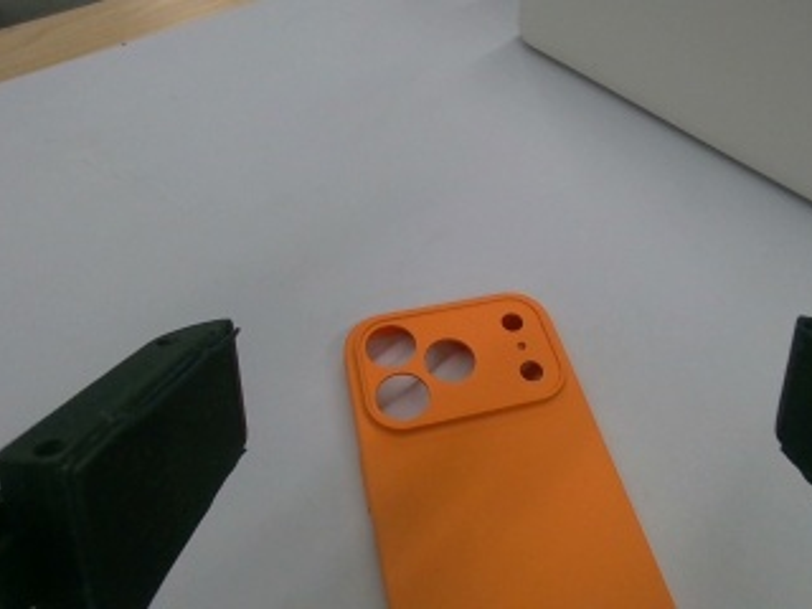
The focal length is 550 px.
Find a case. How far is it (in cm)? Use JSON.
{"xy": [485, 483], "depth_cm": 16.4}
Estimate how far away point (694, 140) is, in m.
0.285
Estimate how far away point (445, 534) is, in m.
0.155
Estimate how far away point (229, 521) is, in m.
0.163
